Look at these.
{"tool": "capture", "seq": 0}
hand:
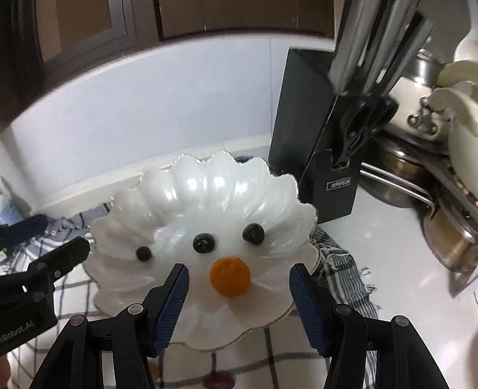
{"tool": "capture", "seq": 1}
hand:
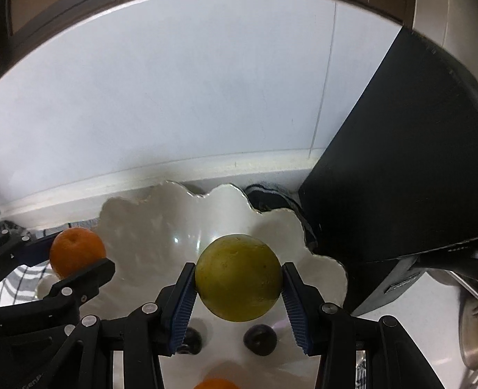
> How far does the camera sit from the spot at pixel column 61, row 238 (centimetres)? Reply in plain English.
The estimated depth of the spot at pixel column 61, row 238 from the camera is 11.2 centimeters.
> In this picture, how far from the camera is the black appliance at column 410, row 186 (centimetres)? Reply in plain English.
The black appliance at column 410, row 186 is at a depth of 8.6 centimeters.
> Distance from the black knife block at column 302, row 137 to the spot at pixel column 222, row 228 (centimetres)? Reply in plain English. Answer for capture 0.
The black knife block at column 302, row 137 lies at a distance from the spot at pixel column 222, row 228 of about 16.4 centimeters.
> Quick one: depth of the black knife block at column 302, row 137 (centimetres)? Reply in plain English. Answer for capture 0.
The image puts the black knife block at column 302, row 137 at a depth of 24.7 centimeters.
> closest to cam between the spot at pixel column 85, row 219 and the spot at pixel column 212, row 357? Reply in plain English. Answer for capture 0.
Weighing the spot at pixel column 85, row 219 against the spot at pixel column 212, row 357 for camera distance, the nearer is the spot at pixel column 212, row 357.
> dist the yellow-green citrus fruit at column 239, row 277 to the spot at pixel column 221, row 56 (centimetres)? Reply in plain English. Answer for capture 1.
Measured in 3D, the distance from the yellow-green citrus fruit at column 239, row 277 to the spot at pixel column 221, row 56 is 17.8 centimeters.
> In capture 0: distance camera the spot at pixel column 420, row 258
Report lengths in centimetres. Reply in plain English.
The image puts the spot at pixel column 420, row 258 at a depth of 23.5 centimeters.
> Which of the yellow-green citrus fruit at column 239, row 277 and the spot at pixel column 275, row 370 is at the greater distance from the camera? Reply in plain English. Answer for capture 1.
As for the yellow-green citrus fruit at column 239, row 277 and the spot at pixel column 275, row 370, the farther away is the spot at pixel column 275, row 370.
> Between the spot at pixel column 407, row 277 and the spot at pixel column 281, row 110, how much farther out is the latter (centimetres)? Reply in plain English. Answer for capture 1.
Compared with the spot at pixel column 407, row 277, the spot at pixel column 281, row 110 is farther from the lens by 9.0 centimeters.
